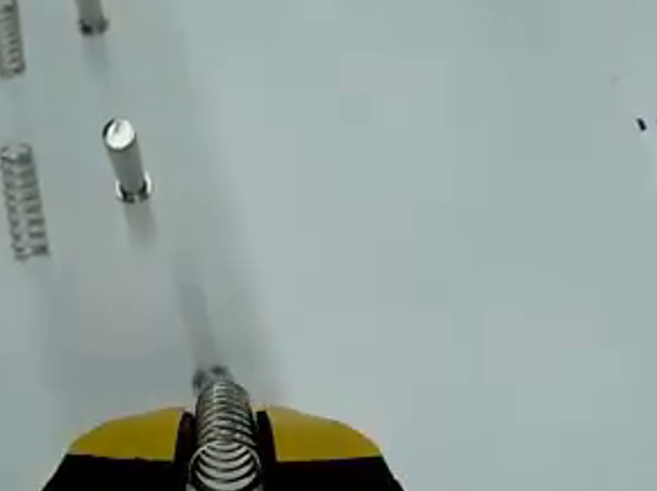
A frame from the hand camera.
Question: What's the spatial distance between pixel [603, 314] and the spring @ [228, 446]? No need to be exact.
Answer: My estimate is 0.25 meters.

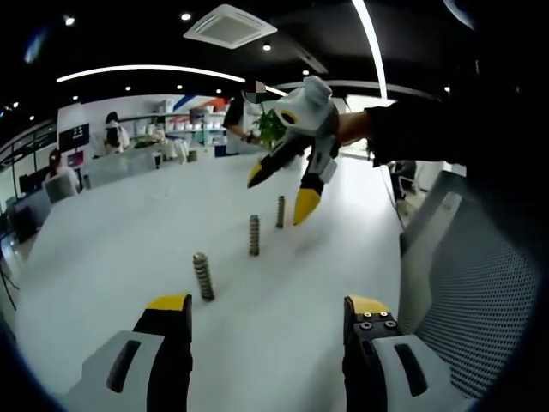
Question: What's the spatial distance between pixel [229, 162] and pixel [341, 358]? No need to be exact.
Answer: My estimate is 1.09 meters.

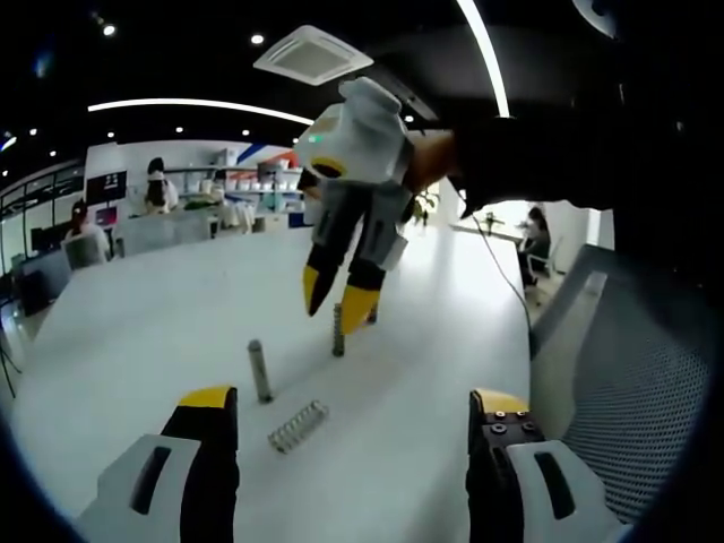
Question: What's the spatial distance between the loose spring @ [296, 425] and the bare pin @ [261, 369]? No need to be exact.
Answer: My estimate is 0.05 meters.

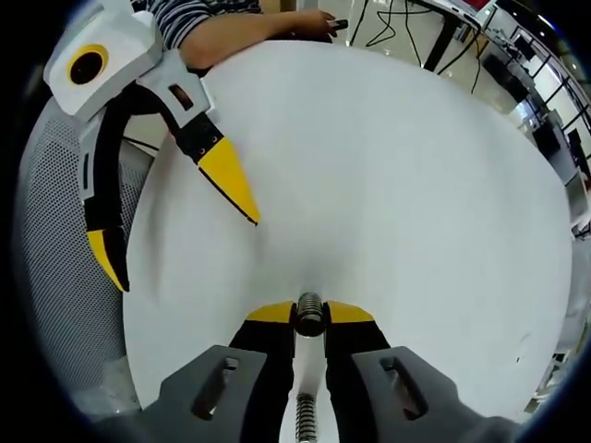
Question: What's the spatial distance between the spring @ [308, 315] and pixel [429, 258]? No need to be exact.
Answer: My estimate is 0.12 meters.

